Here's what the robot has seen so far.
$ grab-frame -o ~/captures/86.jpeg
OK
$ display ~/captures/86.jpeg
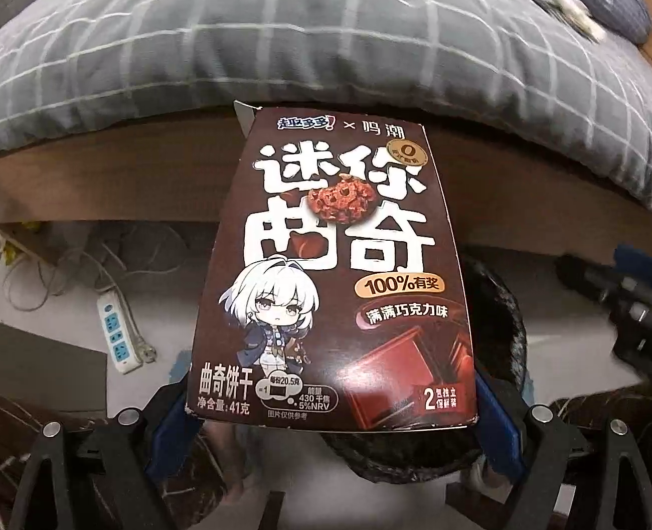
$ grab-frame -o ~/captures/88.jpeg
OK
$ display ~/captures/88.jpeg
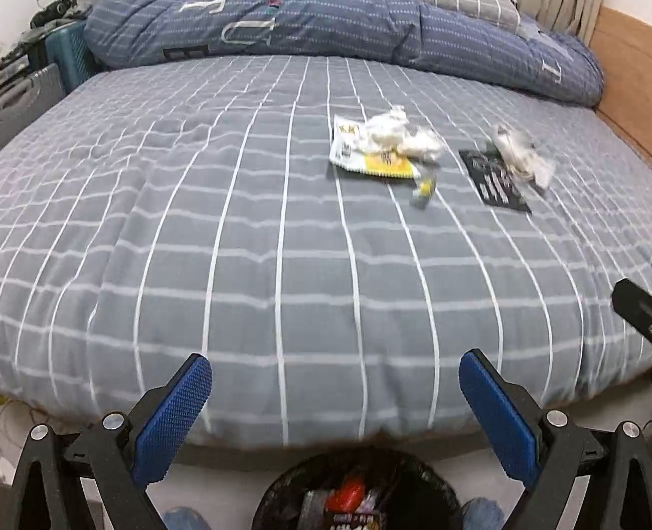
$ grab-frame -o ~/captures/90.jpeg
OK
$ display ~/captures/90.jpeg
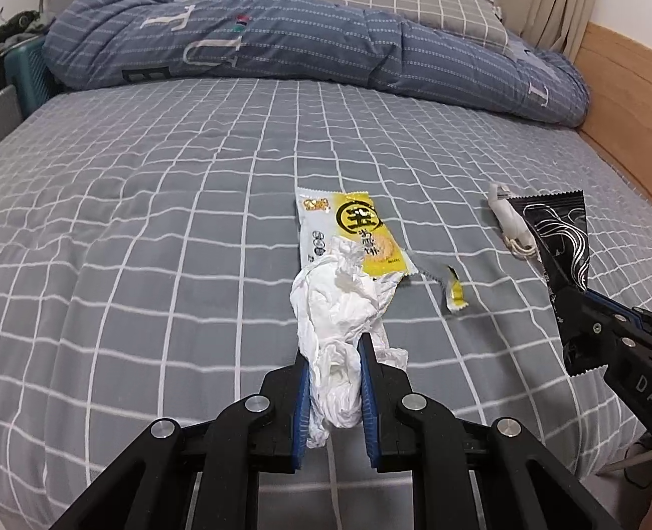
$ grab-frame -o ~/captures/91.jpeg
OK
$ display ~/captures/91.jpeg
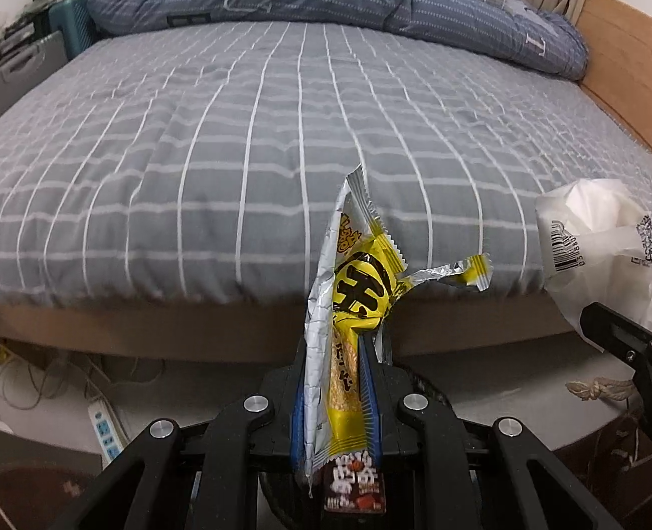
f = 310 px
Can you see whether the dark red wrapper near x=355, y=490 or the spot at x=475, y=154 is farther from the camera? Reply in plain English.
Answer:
the dark red wrapper near x=355, y=490
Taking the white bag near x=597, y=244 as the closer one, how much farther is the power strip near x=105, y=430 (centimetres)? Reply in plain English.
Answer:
It's 38.5 centimetres farther away.
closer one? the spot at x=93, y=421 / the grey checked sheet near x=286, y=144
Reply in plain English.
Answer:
The grey checked sheet near x=286, y=144 is closer to the camera.
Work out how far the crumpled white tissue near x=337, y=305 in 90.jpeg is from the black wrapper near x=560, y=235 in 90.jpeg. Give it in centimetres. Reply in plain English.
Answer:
Close to 14.2 centimetres.
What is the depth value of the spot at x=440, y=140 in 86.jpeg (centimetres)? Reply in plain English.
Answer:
It's roughly 21.4 centimetres from the lens.
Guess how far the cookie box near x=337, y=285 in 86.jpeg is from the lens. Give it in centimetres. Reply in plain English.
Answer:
About 9.9 centimetres.
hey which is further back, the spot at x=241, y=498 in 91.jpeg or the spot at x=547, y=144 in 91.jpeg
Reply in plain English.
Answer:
That would be the spot at x=547, y=144 in 91.jpeg.
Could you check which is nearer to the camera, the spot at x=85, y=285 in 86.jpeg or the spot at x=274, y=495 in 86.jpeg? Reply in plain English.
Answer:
the spot at x=274, y=495 in 86.jpeg
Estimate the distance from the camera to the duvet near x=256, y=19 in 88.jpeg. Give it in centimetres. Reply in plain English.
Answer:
Looks like 61.7 centimetres.
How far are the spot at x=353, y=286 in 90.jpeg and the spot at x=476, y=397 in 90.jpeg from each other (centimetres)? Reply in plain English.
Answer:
roughly 12.6 centimetres
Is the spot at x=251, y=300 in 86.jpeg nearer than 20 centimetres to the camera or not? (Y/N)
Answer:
Y
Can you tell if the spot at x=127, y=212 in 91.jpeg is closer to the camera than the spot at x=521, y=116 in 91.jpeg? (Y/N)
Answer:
Y
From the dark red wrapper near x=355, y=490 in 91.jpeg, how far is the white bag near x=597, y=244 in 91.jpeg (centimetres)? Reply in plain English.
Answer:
It comes to 44.3 centimetres.
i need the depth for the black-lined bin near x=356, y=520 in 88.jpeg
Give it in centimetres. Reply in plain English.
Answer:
I'd estimate 36.6 centimetres.
